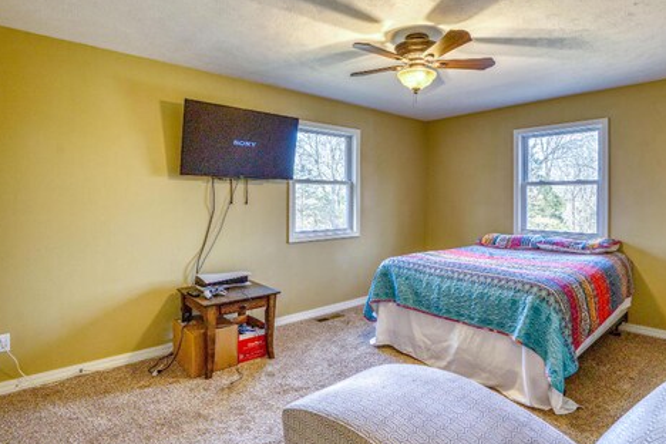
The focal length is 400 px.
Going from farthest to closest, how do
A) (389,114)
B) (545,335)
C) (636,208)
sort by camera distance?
(389,114) → (636,208) → (545,335)

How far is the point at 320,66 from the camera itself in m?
3.30

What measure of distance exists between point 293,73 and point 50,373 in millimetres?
2891

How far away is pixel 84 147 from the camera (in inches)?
119

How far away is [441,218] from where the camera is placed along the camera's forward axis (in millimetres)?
5357

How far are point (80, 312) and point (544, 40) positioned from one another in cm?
381

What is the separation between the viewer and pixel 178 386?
2.89 meters

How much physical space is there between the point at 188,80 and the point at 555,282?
10.6 feet

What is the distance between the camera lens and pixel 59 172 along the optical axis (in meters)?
2.93

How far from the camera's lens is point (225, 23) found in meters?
2.52

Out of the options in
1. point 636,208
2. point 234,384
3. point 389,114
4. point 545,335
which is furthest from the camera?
point 389,114

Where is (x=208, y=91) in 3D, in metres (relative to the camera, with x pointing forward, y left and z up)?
(3.54, 1.08, 1.15)

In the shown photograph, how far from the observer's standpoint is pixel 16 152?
277cm

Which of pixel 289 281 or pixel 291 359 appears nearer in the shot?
pixel 291 359

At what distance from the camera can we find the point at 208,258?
12.0 ft

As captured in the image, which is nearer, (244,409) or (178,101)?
(244,409)

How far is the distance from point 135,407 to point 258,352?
927 millimetres

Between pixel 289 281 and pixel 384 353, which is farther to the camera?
pixel 289 281

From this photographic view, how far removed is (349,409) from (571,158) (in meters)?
3.72

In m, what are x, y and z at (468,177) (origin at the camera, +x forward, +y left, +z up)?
(4.99, -1.73, 0.57)

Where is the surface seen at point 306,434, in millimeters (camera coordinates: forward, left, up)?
(1783, 105, -892)

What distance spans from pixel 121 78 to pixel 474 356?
332 cm

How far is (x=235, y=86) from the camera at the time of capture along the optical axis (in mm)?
3684
